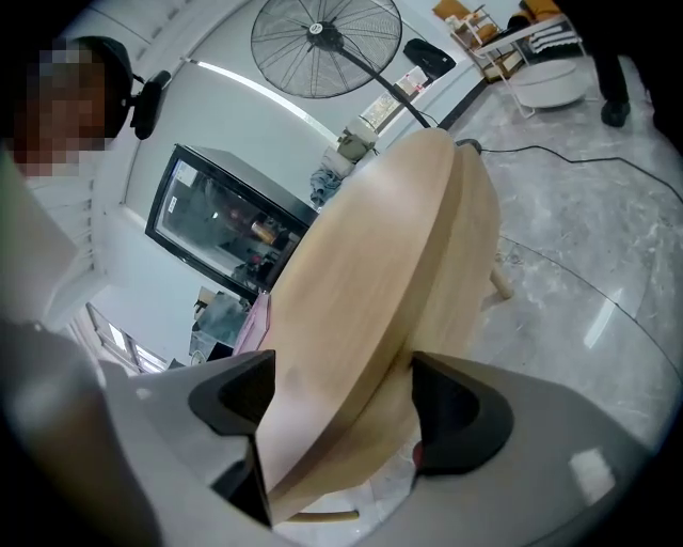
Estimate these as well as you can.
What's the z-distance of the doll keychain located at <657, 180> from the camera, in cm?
Doll keychain not found
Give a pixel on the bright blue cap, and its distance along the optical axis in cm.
Not in the image
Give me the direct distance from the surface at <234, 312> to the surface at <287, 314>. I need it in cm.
Approx. 145.3 centimeters
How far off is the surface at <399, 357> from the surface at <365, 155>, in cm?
Approx. 134.0 centimeters
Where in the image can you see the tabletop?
<374, 278>
